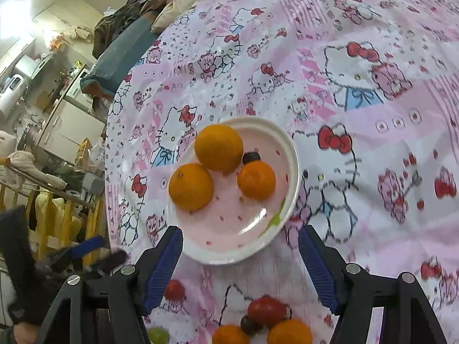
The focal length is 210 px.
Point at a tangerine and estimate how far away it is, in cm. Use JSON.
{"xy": [190, 190], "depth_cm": 24.9}
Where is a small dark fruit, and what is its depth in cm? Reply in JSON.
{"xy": [249, 326], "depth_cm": 17.3}
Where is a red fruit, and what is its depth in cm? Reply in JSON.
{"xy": [175, 293], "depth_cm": 23.1}
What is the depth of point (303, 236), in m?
0.107
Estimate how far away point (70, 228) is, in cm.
116.0
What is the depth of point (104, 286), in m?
0.062
